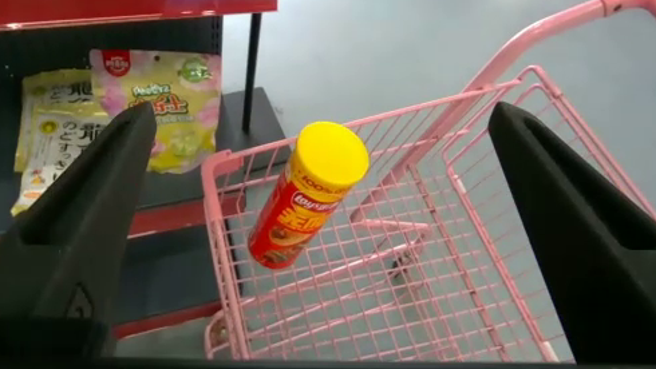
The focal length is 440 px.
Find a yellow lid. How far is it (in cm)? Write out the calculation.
Pixel: (331, 151)
Edges: (299, 137), (366, 171)
Size in pixels = √((366 - 299)² + (171 - 137)²) = 75 px
Real size ≈ 6.6 cm
Distance = focal length × real size / size in pixels = 440 × 6.6 / 75 = 38.7 cm
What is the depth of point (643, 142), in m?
1.654
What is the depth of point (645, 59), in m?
1.925
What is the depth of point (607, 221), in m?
0.088
